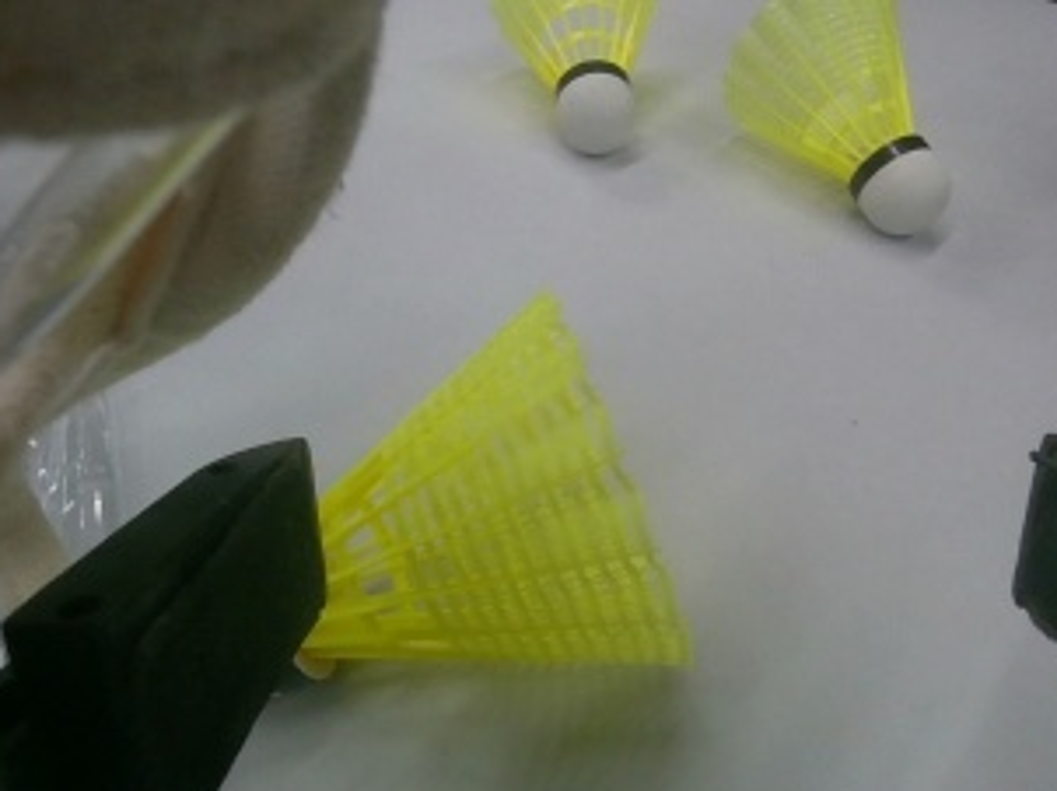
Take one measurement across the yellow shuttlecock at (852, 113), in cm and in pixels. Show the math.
True size ≈ 4.5 cm
Edge pixels: (769, 140), (909, 96)
Size in the image = √((909 - 769)² + (140 - 96)²) = 147 px
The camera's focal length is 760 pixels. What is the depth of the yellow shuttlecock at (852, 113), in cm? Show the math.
Depth = focal length · true size / size in the image = 760 · 4.5 / 147 = 23.3 cm
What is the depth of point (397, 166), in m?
0.252
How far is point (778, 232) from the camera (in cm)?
24.1
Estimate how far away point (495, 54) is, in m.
0.322
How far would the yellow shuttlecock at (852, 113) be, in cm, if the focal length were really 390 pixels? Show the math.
Depth = focal length · true size / size in the image = 390 · 4.5 / 147 = 11.9 cm
